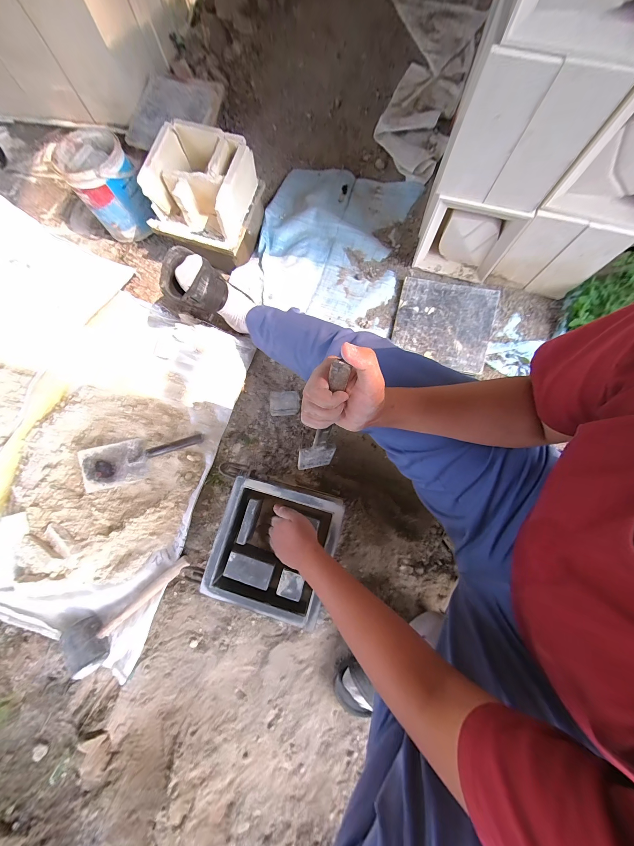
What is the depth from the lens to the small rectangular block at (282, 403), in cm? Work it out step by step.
Edges: (268, 403), (300, 403)
Actual span across the view ≈ 8.5 cm
Apparent span = 300 - 268 = 32 px
Focal length ≈ 270 px
Distance = focal length × actual span / apparent span = 270 × 8.5 / 32 = 71.7 cm
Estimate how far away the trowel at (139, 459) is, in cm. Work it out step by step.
Edges: (81, 471), (204, 440)
Actual span across the view ≈ 32.5 cm
Apparent span = √((204 - 81)² + (471 - 440)²) = 127 px
Distance = focal length × actual span / apparent span = 270 × 32.5 / 127 = 69.1 cm
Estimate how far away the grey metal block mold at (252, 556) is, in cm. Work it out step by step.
Edges: (296, 487), (254, 612)
Actual span across the view ≈ 28.6 cm
Apparent span = √((296 - 254)² + (612 - 487)²) = 132 px
Distance = focal length × actual span / apparent span = 270 × 28.6 / 132 = 58.5 cm
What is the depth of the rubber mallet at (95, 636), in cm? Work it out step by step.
Edges: (61, 646), (187, 566)
Actual span across the view ≈ 33.9 cm
Apparent span = √((187 - 61)² + (646 - 566)²) = 149 px
Distance = focal length × actual span / apparent span = 270 × 33.9 / 149 = 61.4 cm
